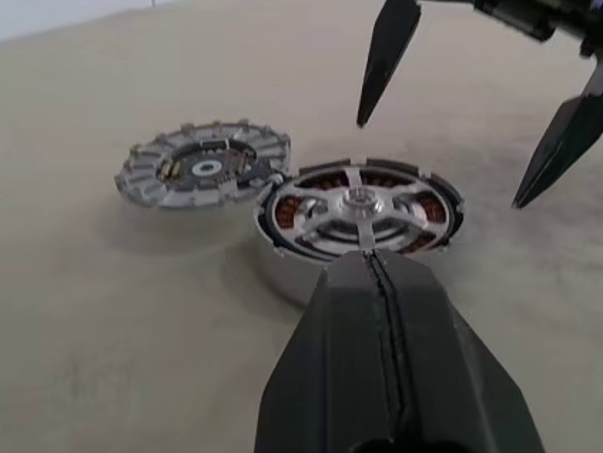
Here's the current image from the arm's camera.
The distance from the camera to the housing at (290, 285) is 0.229m.
By my estimate, the rotor at (355, 210) is 0.245m from the camera.
In the real scene, the rotor at (355, 210) and the lid at (204, 167) are separated by 0.092m, point to point.
The camera is separated from the lid at (204, 167) by 0.294m.
Checking the spot at (237, 130) against the spot at (468, 345), the farther from the camera turns out to be the spot at (237, 130).
Of the spot at (247, 205) and the spot at (136, 378), the one farther from the camera is the spot at (247, 205).
The distance from the camera to the spot at (599, 322) comes out to 0.218m.
